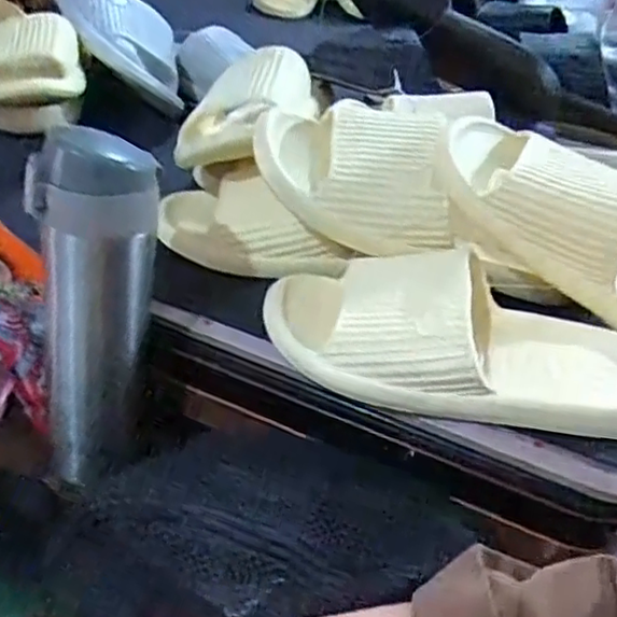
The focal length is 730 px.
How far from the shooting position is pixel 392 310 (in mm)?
436

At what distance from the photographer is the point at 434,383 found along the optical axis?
1.370ft

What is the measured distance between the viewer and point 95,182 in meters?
0.405

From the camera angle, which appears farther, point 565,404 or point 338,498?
point 338,498

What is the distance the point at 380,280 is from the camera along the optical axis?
456mm

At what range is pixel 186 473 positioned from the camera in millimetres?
502

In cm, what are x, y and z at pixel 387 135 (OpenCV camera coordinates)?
(5.4, -11.8, 49.7)

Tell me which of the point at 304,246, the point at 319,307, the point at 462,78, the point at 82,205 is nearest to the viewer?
the point at 82,205

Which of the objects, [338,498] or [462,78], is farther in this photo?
[462,78]

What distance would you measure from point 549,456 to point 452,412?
62 mm

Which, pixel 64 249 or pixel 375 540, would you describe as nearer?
pixel 64 249

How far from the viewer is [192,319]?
0.503m

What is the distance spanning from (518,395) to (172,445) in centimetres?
23.4

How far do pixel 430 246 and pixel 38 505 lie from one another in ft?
1.010

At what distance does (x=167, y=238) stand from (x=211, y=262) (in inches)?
1.61

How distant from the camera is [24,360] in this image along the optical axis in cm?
52.3

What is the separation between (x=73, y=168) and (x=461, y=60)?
45.3 centimetres

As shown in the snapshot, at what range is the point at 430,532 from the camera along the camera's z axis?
46.1 centimetres

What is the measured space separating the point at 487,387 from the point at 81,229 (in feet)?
0.820

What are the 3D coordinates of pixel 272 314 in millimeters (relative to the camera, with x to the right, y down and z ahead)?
(-22, 4, 456)

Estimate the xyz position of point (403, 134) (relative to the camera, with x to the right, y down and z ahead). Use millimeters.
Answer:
(65, -119, 500)

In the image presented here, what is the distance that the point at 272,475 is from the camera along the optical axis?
49.8cm

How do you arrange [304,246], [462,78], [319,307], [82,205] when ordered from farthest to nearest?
1. [462,78]
2. [304,246]
3. [319,307]
4. [82,205]
